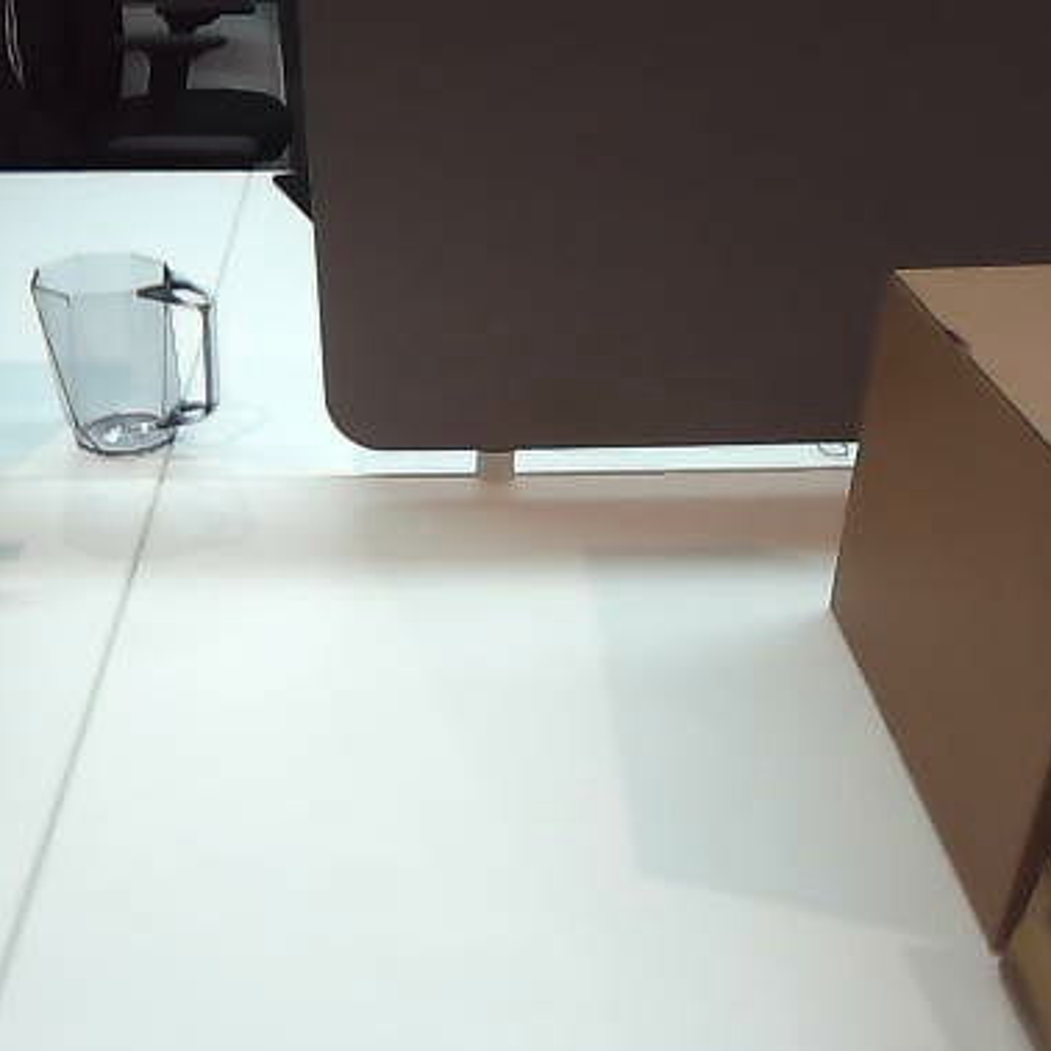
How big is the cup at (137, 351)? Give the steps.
Physical size ~ 12.1 cm
Endpoints: (110, 254), (164, 444)
Size in pixels = sqrt((164 - 110)**2 + (444 - 254)**2) = 198 px
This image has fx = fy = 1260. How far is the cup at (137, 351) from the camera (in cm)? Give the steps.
Depth = focal length * physical size / size in pixels = 1260 * 12.1 / 198 = 77.0 cm
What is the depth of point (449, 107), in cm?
64.0
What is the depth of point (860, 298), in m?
0.707
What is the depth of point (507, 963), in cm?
45.4
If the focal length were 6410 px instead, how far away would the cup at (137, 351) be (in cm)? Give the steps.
Depth = focal length * physical size / size in pixels = 6410 * 12.1 / 198 = 391.7 cm
